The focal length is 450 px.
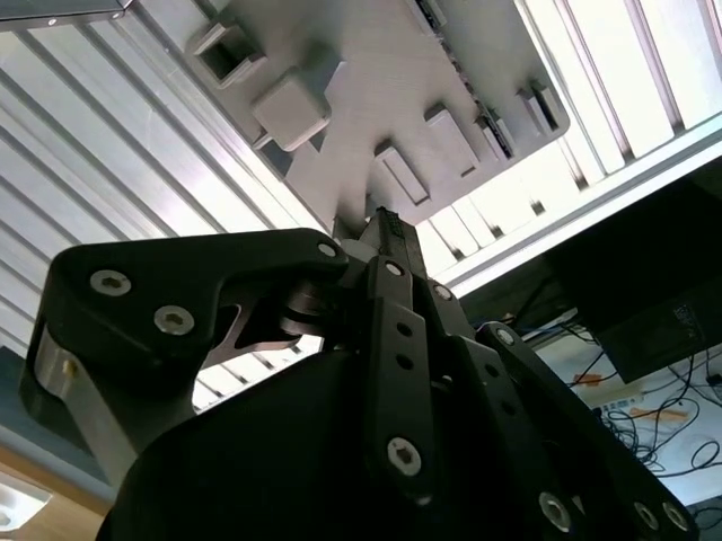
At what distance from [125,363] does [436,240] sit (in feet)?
1.162

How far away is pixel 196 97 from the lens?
341 millimetres

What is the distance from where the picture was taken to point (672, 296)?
1.005 m

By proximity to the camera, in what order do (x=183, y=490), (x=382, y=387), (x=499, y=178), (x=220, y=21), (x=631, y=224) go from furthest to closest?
(x=631, y=224), (x=499, y=178), (x=220, y=21), (x=382, y=387), (x=183, y=490)

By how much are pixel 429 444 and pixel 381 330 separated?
0.026m

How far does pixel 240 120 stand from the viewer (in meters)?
0.347

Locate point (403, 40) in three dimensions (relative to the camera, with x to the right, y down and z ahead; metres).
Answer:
(0.030, -0.159, 0.311)

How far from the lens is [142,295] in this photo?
0.256 feet

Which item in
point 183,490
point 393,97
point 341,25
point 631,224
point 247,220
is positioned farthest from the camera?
point 631,224

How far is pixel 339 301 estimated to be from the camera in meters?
0.117

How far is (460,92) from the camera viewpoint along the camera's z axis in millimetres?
328

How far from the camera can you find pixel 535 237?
1.323ft

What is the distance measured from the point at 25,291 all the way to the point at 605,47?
548 mm

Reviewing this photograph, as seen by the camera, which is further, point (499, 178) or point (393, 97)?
point (499, 178)

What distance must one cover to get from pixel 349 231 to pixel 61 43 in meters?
0.255

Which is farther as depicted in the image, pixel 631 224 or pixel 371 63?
pixel 631 224

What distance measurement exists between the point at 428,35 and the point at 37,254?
15.48 inches

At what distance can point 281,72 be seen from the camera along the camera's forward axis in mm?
325

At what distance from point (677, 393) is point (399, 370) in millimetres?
1807

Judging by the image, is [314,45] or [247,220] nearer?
[314,45]

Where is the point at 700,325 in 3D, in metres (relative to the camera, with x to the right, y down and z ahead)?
(0.803, 0.137, 1.042)

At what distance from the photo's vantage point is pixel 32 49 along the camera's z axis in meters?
0.323

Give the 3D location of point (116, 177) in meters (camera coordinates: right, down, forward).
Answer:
(-0.205, -0.076, 0.375)
